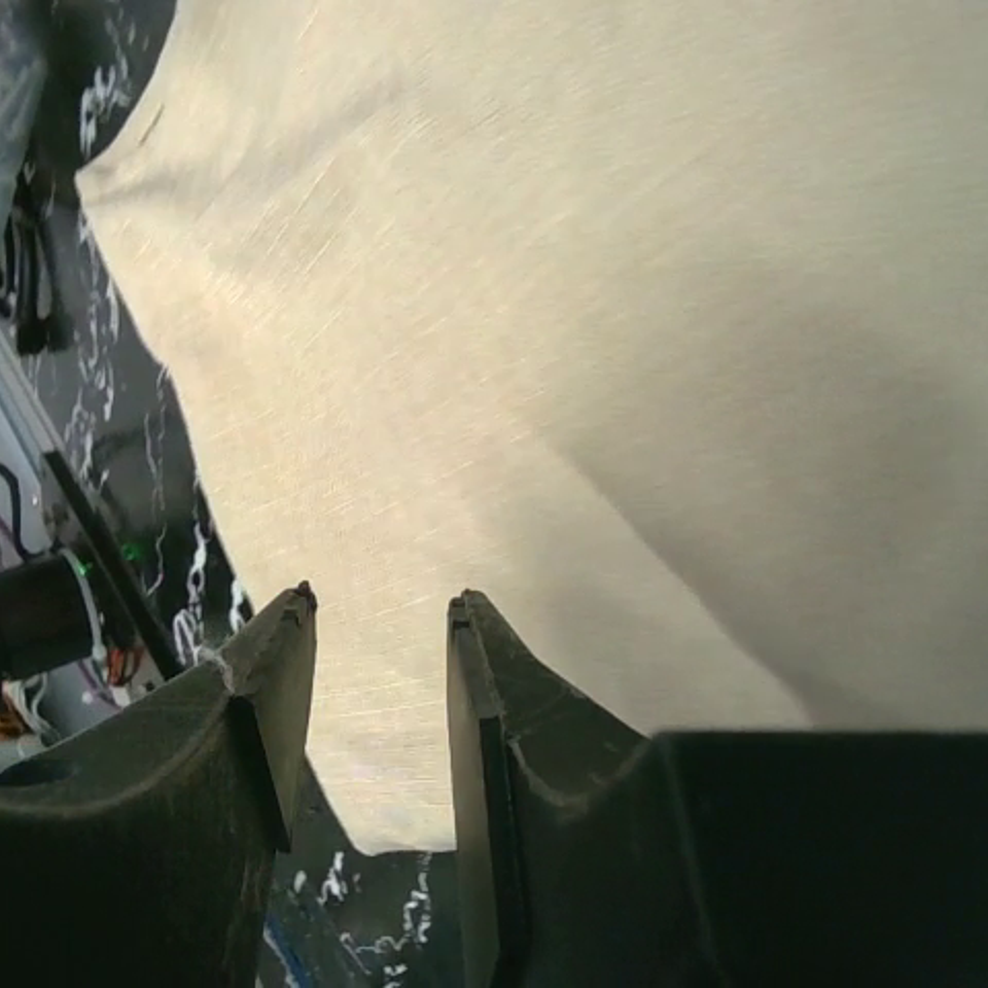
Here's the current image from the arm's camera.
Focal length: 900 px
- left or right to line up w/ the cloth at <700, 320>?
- Right.
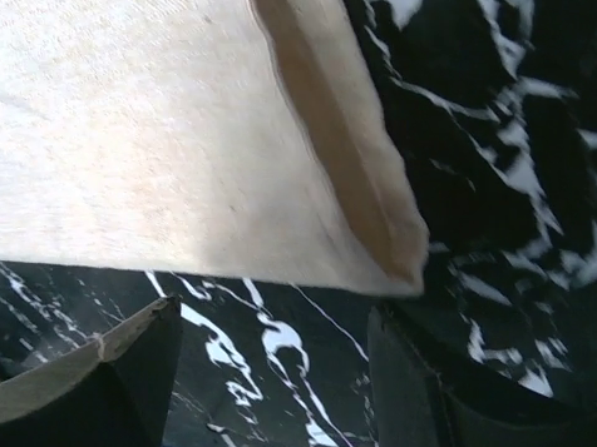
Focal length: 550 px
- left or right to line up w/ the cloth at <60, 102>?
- Left.
